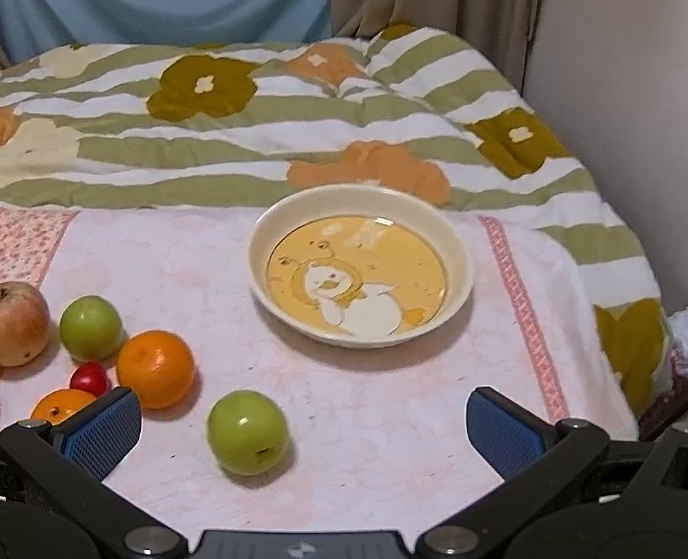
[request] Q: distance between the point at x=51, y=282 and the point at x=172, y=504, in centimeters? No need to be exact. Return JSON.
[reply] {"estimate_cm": 26}
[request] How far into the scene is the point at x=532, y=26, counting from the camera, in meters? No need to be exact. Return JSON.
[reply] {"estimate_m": 1.36}
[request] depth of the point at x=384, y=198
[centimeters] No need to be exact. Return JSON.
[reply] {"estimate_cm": 51}
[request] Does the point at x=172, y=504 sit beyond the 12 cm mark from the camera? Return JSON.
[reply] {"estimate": true}
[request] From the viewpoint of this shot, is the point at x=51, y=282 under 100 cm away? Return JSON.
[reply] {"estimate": true}
